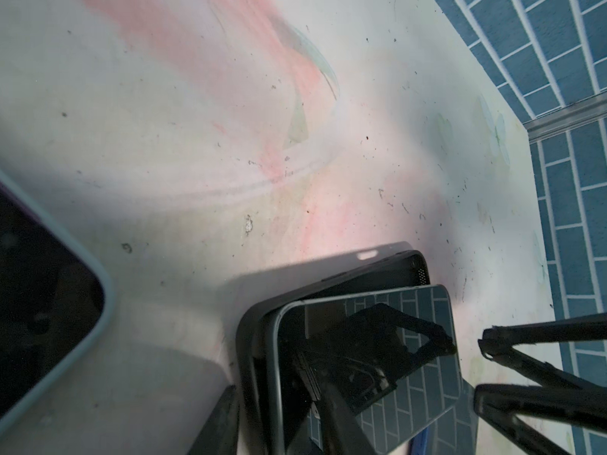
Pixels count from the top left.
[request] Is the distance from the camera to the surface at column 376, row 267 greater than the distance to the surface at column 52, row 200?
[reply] Yes
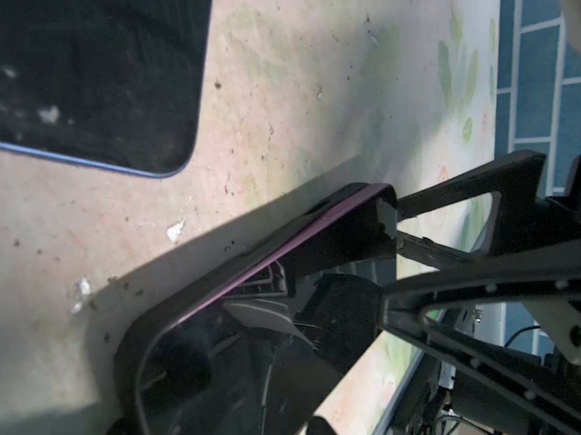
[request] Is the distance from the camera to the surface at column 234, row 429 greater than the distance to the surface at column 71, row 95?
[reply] Yes
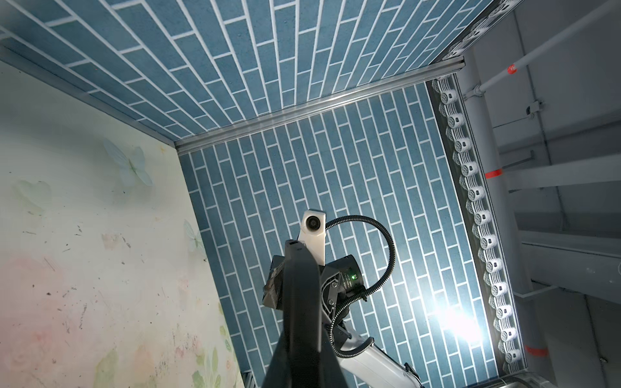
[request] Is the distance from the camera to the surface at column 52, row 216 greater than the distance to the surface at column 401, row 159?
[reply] No
